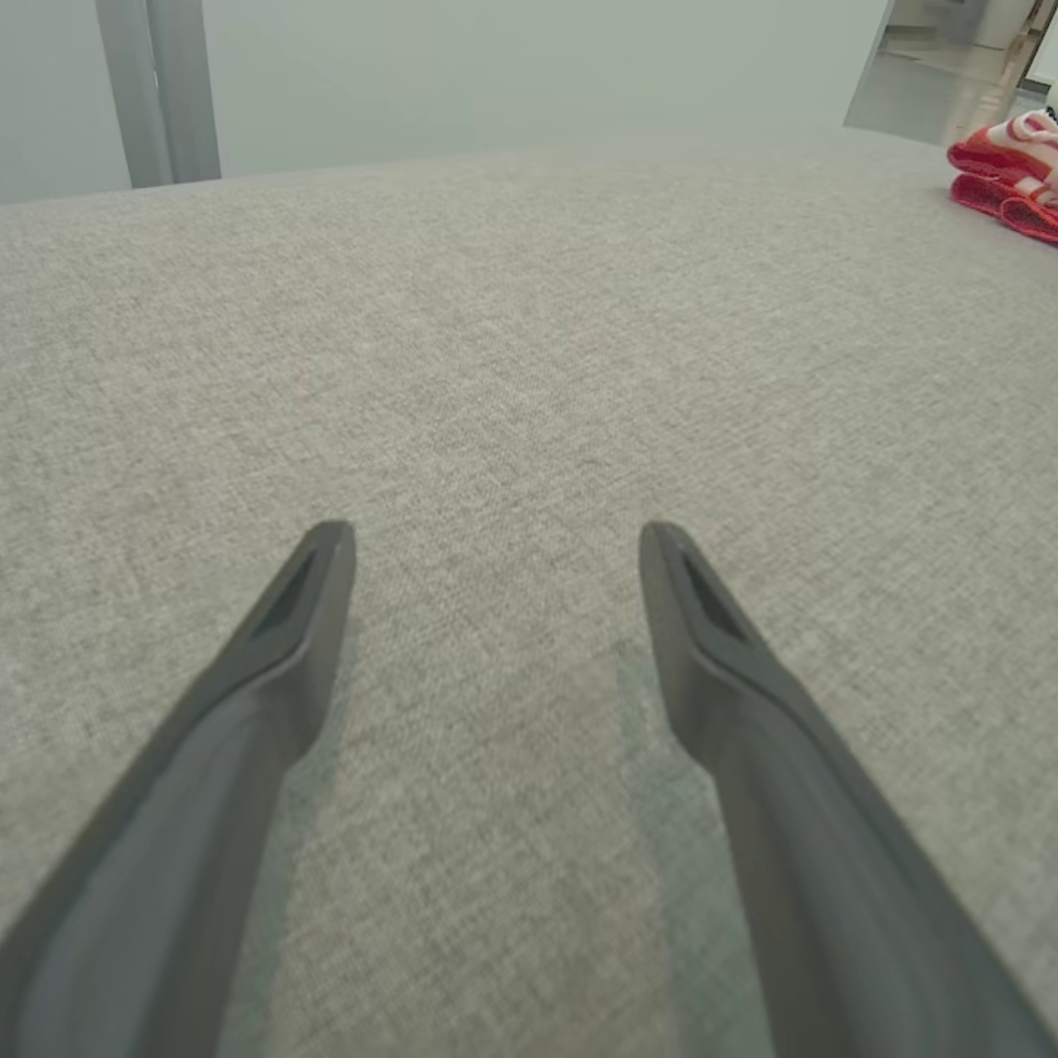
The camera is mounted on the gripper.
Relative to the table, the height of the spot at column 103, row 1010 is 25 millimetres.
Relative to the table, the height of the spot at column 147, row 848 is 26 millimetres.
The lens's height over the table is 90 millimetres.
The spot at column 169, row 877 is 25 millimetres above the table.
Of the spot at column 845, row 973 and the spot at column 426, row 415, the spot at column 426, row 415 is lower.
